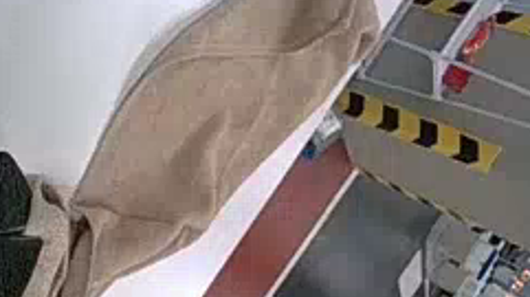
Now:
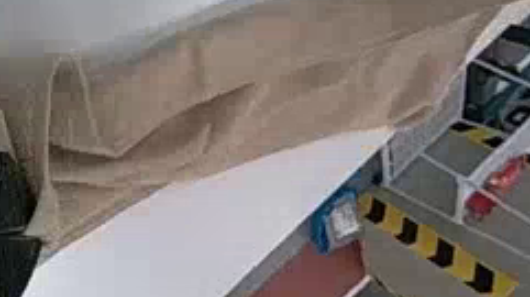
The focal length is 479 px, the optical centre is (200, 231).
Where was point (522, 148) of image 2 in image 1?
[489, 9]
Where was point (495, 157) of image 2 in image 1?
[465, 25]
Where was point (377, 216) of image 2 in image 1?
[356, 110]
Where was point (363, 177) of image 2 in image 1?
hidden
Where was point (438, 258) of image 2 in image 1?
[423, 139]
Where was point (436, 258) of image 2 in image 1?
[420, 139]
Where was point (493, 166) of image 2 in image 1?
[464, 35]
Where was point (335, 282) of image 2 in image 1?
[326, 183]
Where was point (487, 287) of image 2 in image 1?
[473, 156]
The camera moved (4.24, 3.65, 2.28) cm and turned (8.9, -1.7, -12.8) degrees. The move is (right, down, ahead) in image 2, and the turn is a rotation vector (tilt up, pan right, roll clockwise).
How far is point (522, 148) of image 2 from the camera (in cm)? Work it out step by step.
Same point in image 1: (489, 9)
Lens distortion: small
Corrected for the turn = (489, 9) rotated by (-8.9, 1.7, 12.8) degrees = (527, 157)
Parallax in y = 157 - 148 = 9 px, too small to triangulate
Depth by eye ≈ 202.5 cm
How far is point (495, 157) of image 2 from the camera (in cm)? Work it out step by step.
Same point in image 1: (465, 25)
Lens distortion: small
Corrected for the turn = (465, 25) rotated by (-8.9, 1.7, 12.8) degrees = (502, 167)
Parallax in y = 167 - 157 = 10 px
Pixels from centre = 167 - 231 = -64 px
Depth = (focal length * move down - pixels from centre * move ahead) / parallax = (479 * 3.65 - (-64) * 2.28) / 10 = (1748.35 - (-145.92)) / 10 = 1894.27 / 10 = 189.4 cm
